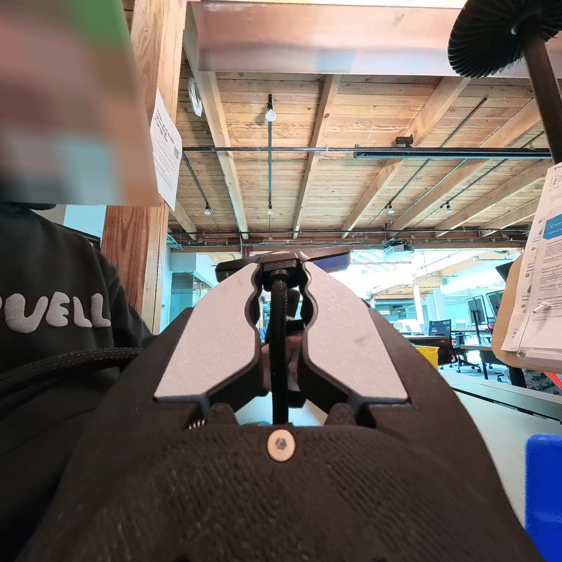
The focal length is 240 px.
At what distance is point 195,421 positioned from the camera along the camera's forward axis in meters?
0.061

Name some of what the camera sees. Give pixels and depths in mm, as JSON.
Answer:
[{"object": "plug", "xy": [279, 267], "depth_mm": 130}]

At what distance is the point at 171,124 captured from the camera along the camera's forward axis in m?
1.154

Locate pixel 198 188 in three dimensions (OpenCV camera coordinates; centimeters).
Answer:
(-148.9, -165.8, 424.7)

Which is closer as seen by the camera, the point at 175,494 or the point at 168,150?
the point at 175,494

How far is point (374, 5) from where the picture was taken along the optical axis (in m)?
1.520

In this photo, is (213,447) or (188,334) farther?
(188,334)

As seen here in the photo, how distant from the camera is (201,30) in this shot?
1500mm

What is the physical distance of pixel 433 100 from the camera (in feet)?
8.654

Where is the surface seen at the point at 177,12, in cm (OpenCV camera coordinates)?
(-56.6, -147.3, 129.3)

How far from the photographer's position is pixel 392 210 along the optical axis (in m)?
4.770

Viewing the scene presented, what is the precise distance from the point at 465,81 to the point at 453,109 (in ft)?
2.212

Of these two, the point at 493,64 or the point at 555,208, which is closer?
the point at 555,208

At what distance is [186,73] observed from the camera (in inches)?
89.25

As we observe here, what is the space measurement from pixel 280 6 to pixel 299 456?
2.278 m

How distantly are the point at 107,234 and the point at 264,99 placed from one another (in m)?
2.626

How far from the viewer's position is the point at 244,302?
0.097m

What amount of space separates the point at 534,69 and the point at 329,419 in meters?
1.256
